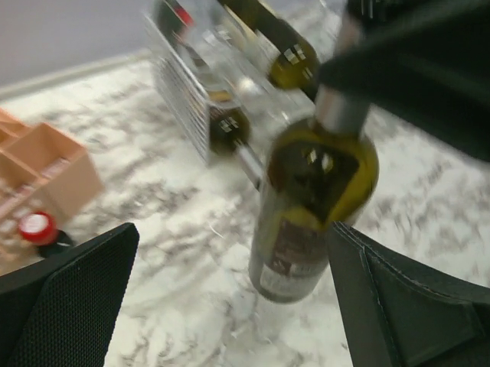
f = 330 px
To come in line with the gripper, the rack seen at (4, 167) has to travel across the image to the right.
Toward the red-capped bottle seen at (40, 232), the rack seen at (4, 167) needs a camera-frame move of 80 mm to the right, 75 mm down and 54 mm back.
